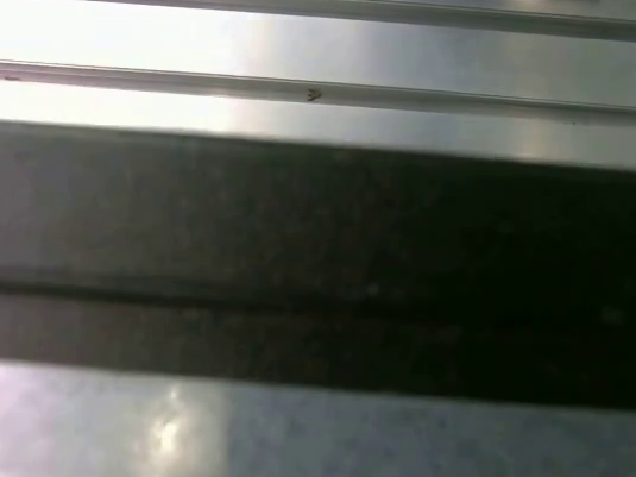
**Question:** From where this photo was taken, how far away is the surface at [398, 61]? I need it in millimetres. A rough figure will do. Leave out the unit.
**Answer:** 202

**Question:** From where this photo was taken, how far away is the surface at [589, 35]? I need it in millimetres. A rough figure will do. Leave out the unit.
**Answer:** 202

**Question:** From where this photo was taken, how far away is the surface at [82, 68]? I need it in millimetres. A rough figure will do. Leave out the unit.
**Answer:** 207

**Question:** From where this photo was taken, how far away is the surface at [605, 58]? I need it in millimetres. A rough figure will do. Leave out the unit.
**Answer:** 198

